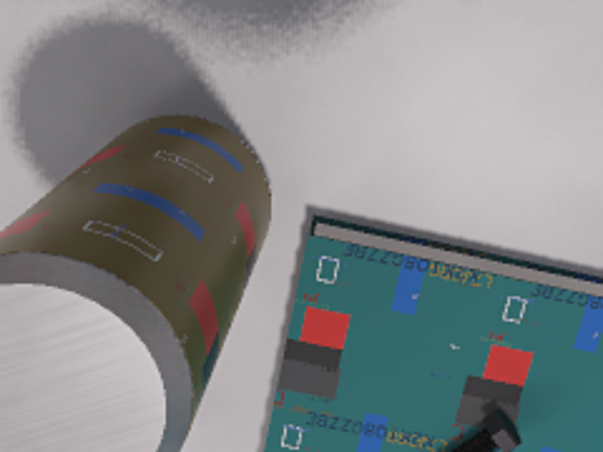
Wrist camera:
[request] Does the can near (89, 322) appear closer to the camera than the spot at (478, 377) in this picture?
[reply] Yes.
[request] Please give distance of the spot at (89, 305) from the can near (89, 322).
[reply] 0.3 centimeters.
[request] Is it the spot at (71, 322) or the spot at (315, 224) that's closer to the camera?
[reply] The spot at (71, 322).
